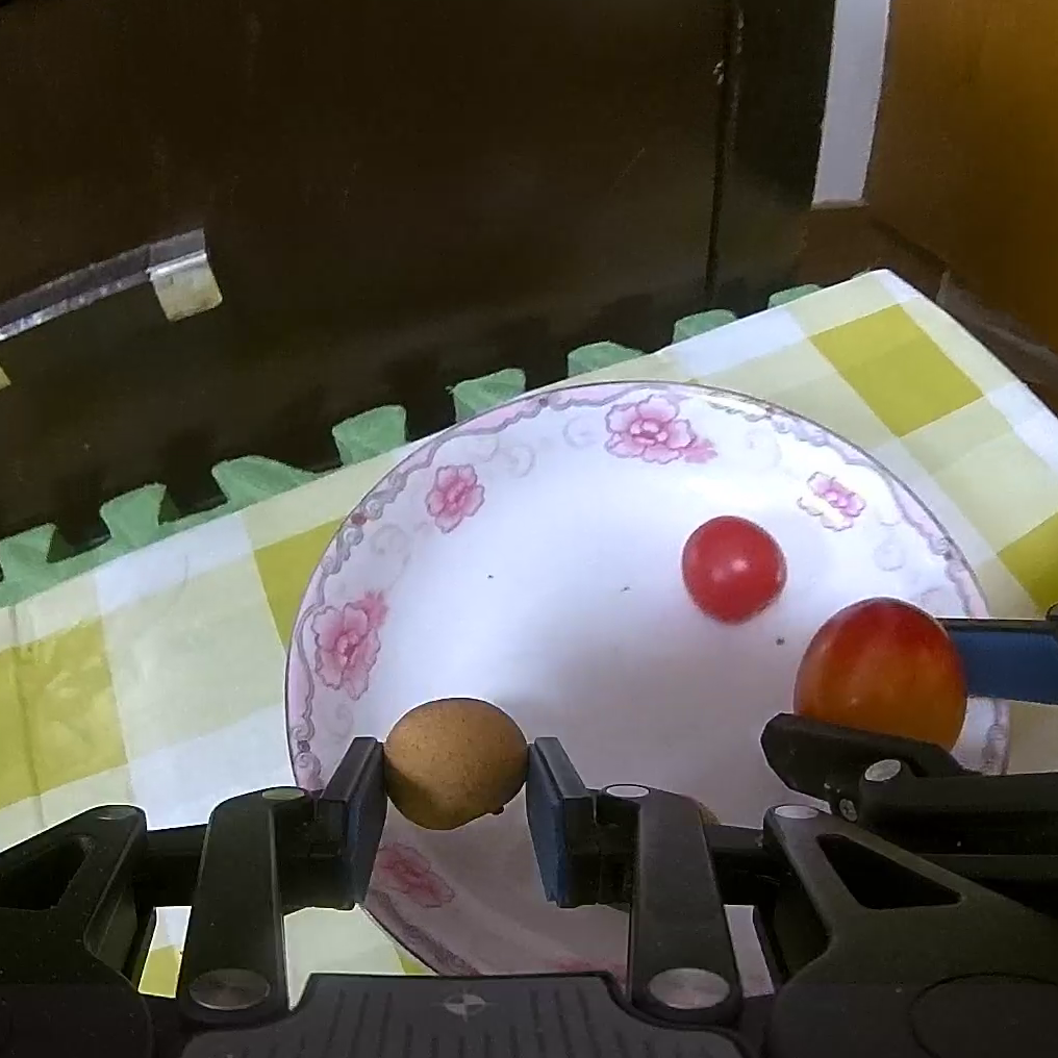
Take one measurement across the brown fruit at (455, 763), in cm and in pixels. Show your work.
Real span ≈ 2.5 cm
Opposite edges: (455, 699), (455, 827)
Span in pixels = 827 - 699 = 128 px
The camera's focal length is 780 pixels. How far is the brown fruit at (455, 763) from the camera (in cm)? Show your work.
Distance from the camera = focal length * real span / span in pixels = 780 * 2.5 / 128 = 15.2 cm
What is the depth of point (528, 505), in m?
0.236
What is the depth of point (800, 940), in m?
0.075
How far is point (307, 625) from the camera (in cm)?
19.6
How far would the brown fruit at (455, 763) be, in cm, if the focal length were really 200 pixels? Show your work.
Distance from the camera = focal length * real span / span in pixels = 200 * 2.5 / 128 = 3.9 cm
